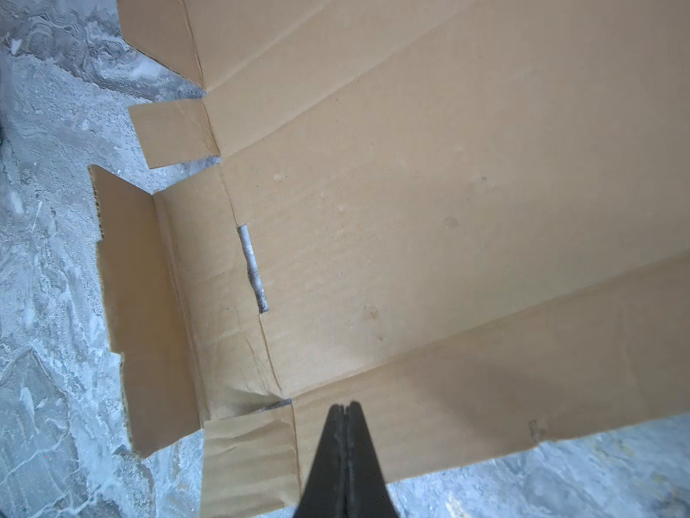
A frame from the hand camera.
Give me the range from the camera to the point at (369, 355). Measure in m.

It's 0.161 meters away.

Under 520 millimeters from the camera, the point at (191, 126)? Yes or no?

Yes

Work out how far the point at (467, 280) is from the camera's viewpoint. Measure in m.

About 0.149 meters.

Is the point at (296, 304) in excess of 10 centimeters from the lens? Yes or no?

Yes

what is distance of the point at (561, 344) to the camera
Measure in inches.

The camera is 5.3 inches from the point at (561, 344).

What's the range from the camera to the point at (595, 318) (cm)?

13.1 centimeters from the camera.

